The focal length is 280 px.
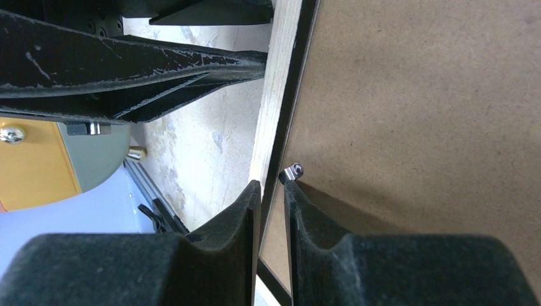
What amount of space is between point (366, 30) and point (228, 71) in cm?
5.8

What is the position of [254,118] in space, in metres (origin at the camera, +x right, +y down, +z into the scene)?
(-0.014, -0.025, 0.178)

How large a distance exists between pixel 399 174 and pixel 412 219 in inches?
0.67

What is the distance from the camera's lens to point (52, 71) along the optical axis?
0.246ft

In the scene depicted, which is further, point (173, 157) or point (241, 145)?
point (173, 157)

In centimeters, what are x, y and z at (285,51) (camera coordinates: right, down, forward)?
(0.4, -4.4, 11.5)

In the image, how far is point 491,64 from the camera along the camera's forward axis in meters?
0.071

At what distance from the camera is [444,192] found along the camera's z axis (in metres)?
0.089

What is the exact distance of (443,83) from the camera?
0.081 metres

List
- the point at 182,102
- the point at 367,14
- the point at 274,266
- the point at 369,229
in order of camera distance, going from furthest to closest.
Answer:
the point at 274,266, the point at 182,102, the point at 369,229, the point at 367,14

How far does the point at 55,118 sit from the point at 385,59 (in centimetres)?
12.1

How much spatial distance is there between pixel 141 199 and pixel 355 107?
1.721ft

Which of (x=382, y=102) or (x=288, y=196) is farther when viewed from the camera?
(x=288, y=196)

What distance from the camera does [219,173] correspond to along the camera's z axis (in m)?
0.243

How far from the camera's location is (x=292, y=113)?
5.22 inches

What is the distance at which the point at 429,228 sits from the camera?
0.312 ft

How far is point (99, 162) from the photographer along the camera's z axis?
0.376 m
